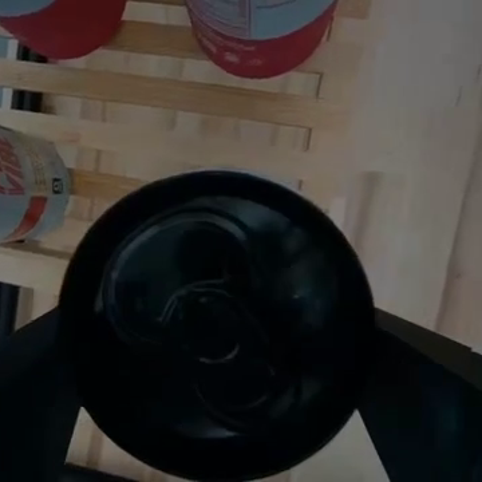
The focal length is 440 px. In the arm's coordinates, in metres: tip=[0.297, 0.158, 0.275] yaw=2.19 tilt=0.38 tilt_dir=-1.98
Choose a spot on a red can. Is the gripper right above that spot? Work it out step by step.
Red can: pixel (63, 27)
Spot straight below the gripper: (226, 320)
Gap right in the picture: about -0.081 m
Gap up in the picture: about 0.114 m
Picture right, in the arm's axes = (cos(yaw), sin(yaw)) = (cos(2.19), sin(2.19)) = (-0.580, 0.814)
Picture up, in the arm's axes = (-sin(yaw), cos(yaw)) = (-0.814, -0.580)
Move = gap right * picture right + gap up * picture up = -0.081 * (-0.580, 0.814) + 0.114 * (-0.814, -0.580) = (-0.046, -0.132) m
New position = tip + move = (0.297, 0.158) + (-0.046, -0.132) = (0.251, 0.026) m
Distance to move = sqrt((-0.046)^2 + (-0.132)^2) = 0.140 m
Lined up (within 0.02 m)? 0.140 >= 0.02, so no
